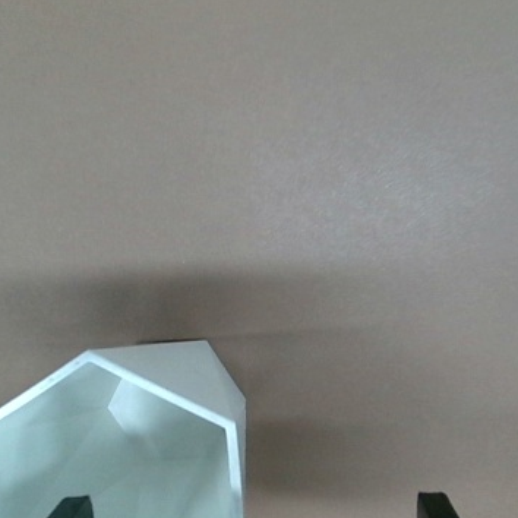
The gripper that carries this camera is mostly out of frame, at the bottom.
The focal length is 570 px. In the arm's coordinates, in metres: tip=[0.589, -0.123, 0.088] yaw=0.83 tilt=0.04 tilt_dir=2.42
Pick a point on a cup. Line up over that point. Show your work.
Cup: pixel (135, 496)
Going straight down, the gripper lands at: (267, 416)
Offset right in the image: about -0.050 m
Offset up in the image: about -0.020 m
Image right, in the arm's axes = (cos(yaw), sin(yaw)) = (cos(0.83), sin(0.83)) = (0.675, 0.738)
Image up, in the arm's axes = (-sin(yaw), cos(yaw)) = (-0.738, 0.675)
Move = offset right * image right + offset up * image up = -0.050 * (0.675, 0.738) + (-0.020) * (-0.738, 0.675) = (-0.019, -0.050) m
New position = tip + move = (0.589, -0.123) + (-0.019, -0.050) = (0.570, -0.173) m
Distance to move = sqrt((-0.019)^2 + (-0.050)^2) = 0.053 m
Lined up to begin with (within 0.02 m)? 0.053 >= 0.02, so no
